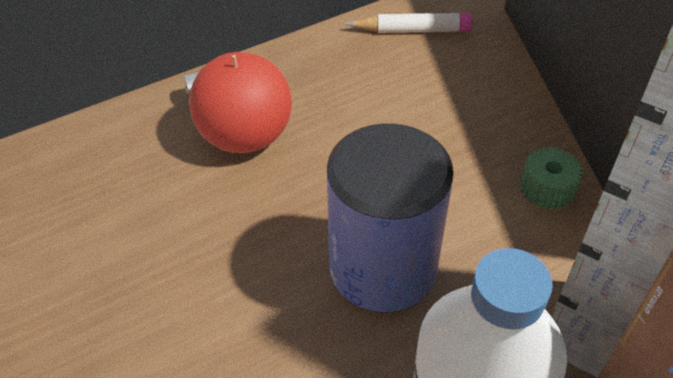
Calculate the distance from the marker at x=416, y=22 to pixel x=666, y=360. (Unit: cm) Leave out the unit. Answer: 43.4
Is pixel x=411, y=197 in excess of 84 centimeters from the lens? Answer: no
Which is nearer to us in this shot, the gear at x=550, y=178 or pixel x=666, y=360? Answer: pixel x=666, y=360
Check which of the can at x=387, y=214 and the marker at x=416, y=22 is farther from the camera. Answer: marker
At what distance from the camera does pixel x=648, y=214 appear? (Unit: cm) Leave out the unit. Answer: 35.0
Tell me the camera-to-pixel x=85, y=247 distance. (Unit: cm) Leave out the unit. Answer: 53.0
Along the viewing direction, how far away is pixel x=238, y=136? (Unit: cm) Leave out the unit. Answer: 54.5
